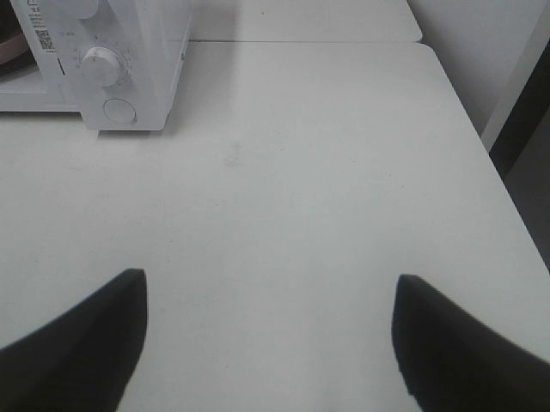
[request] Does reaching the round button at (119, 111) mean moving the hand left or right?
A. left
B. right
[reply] A. left
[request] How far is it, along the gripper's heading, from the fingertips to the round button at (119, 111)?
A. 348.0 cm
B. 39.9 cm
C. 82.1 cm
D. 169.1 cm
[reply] B. 39.9 cm
